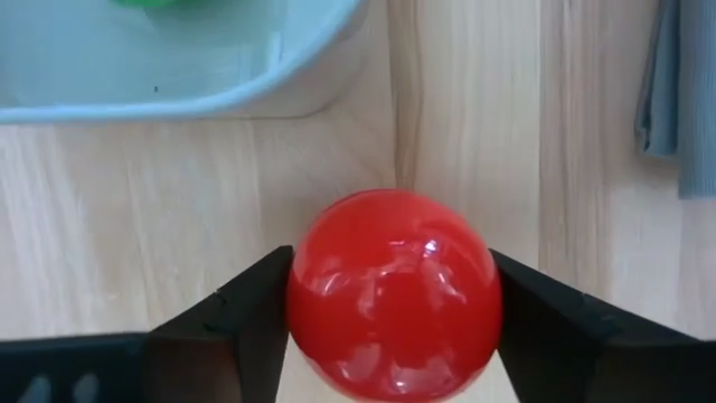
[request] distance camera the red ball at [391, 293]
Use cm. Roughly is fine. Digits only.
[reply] 8
